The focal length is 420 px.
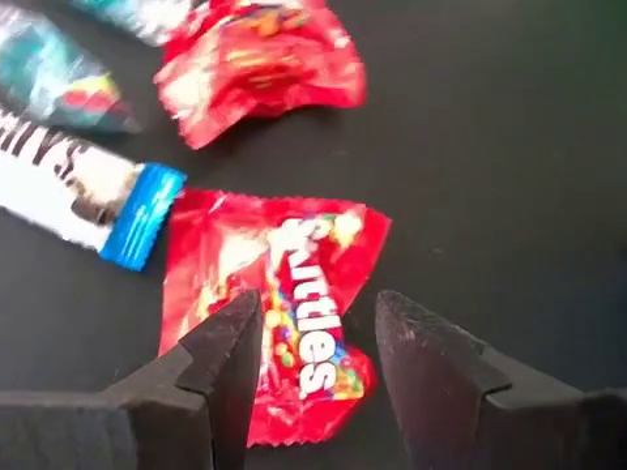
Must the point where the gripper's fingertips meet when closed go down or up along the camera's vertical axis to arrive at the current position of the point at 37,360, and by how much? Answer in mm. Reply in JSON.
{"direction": "down", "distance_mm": 18}

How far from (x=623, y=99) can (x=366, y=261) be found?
165 millimetres

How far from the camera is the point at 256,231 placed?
0.135m

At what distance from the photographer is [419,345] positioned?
0.264ft

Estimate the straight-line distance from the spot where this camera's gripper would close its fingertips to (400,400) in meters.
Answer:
0.029

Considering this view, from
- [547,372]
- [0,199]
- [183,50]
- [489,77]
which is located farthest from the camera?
[489,77]

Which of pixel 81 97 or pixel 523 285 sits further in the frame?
pixel 523 285

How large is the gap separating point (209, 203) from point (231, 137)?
0.029m

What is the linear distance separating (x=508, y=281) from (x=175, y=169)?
134 mm

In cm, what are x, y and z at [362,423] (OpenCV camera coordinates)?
(1.6, 6.4, 14.3)

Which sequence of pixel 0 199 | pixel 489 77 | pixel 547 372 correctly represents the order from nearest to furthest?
pixel 0 199, pixel 547 372, pixel 489 77

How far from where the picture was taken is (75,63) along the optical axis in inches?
5.29

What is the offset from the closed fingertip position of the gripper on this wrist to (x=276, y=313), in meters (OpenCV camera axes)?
(-0.014, 0.004, 0.021)

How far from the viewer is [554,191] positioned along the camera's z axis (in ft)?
0.616

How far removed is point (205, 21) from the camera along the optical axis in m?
0.149

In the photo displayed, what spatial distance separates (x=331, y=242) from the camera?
13.8 centimetres

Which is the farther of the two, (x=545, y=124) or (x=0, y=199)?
(x=545, y=124)

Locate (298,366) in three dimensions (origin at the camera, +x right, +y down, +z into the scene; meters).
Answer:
(-0.005, 0.040, 0.129)

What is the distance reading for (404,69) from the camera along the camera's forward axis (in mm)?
183

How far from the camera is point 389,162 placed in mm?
170

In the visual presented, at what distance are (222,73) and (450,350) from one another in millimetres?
114

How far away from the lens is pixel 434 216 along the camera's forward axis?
0.556 ft

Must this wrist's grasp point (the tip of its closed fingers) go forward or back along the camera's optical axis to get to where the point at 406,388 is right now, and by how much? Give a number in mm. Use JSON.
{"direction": "back", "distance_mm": 23}

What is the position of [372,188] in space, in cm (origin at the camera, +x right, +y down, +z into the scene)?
(2.3, -1.8, 16.5)

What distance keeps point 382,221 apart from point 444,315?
0.046 m

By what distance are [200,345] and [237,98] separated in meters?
0.096

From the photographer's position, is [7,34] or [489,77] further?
[489,77]
